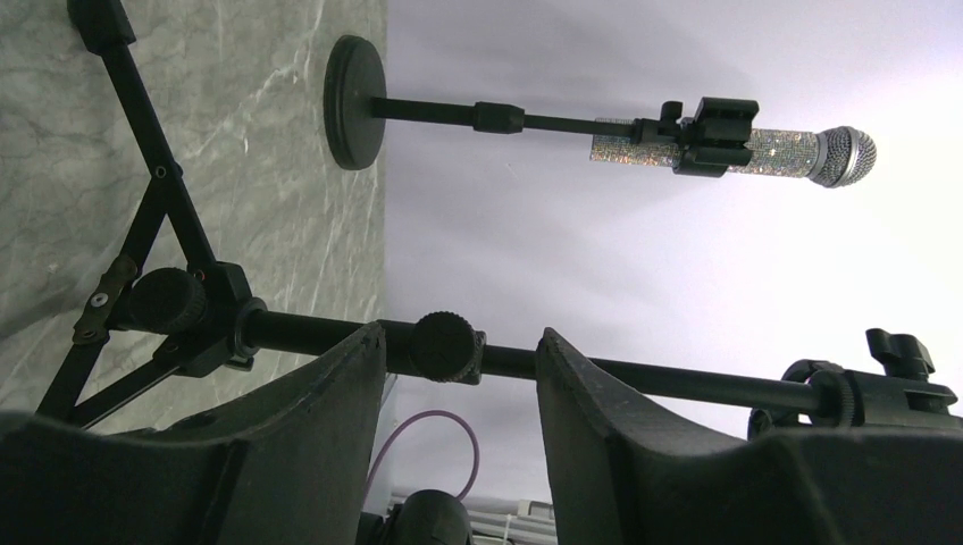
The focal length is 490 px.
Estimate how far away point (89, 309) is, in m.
0.17
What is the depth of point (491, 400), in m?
0.69
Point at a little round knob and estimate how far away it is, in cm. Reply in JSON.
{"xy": [168, 300], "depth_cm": 15.6}
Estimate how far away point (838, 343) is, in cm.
59.2
